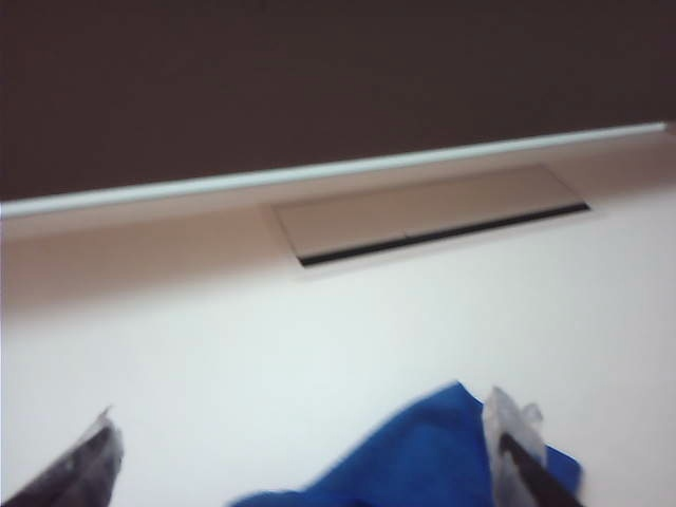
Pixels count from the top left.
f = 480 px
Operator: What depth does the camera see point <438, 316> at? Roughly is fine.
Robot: 17 in.
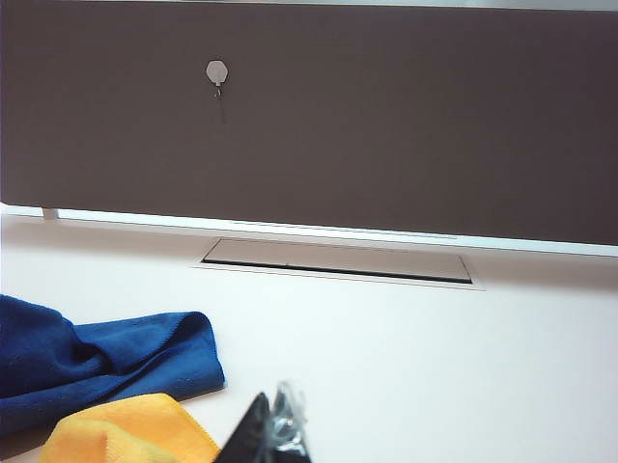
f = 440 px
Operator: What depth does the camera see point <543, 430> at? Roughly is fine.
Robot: 14 in.
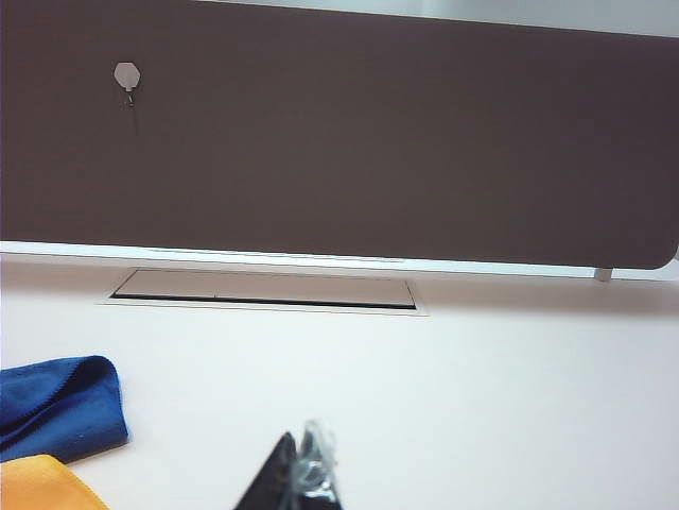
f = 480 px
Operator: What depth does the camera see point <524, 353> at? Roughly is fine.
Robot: 21 in.
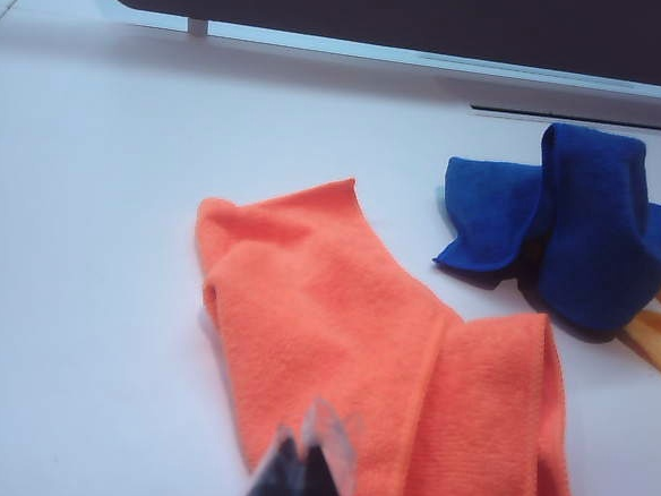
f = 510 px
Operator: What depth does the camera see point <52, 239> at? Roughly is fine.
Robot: 12 in.
